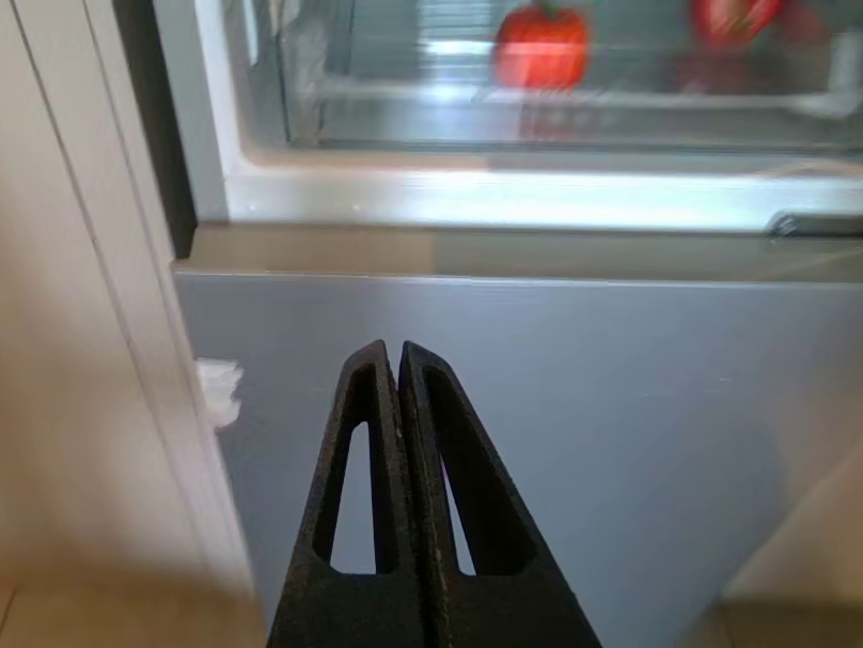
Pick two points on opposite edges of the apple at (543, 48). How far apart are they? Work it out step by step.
Physical size ≈ 7.2 cm
Edge pixels: (496, 42), (587, 54)
Size in the image = sqrt((587 - 496)^2 + (54 - 42)^2) = 92 px
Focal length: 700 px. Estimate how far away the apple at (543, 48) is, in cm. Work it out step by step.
Distance from the camera = focal length * physical size / size in the image = 700 * 7.2 / 92 = 54.8 cm
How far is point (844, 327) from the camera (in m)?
0.535
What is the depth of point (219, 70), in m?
0.492
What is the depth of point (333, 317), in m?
0.561
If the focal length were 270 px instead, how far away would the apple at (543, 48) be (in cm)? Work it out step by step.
Distance from the camera = focal length * physical size / size in the image = 270 * 7.2 / 92 = 21.1 cm
